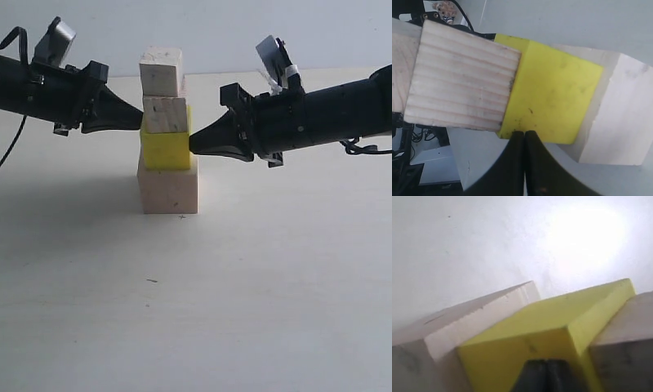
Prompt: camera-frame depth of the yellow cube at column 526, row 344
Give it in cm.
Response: About 13.0 cm.

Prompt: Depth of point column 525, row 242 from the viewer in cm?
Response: It's about 34.0 cm away.

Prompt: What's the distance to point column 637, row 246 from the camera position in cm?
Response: The depth is 54.0 cm.

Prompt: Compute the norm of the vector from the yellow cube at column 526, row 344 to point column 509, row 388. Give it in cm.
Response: approx 2.3 cm

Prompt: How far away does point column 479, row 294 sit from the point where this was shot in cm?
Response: Looks like 28.4 cm.

